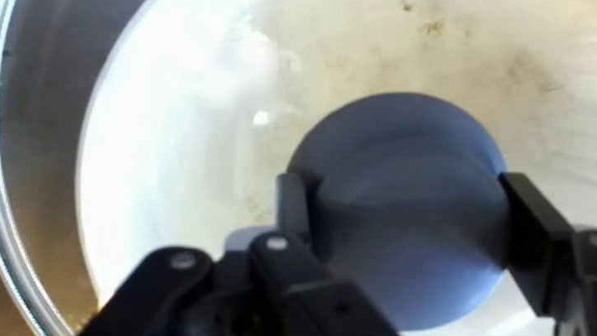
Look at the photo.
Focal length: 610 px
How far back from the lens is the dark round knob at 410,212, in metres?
0.146 m.
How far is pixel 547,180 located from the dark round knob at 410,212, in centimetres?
16.7 cm.
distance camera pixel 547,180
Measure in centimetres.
28.6 cm.
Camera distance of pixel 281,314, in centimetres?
10.3 cm.
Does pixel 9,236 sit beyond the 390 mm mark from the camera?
No.
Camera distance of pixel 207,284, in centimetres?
11.5 cm.
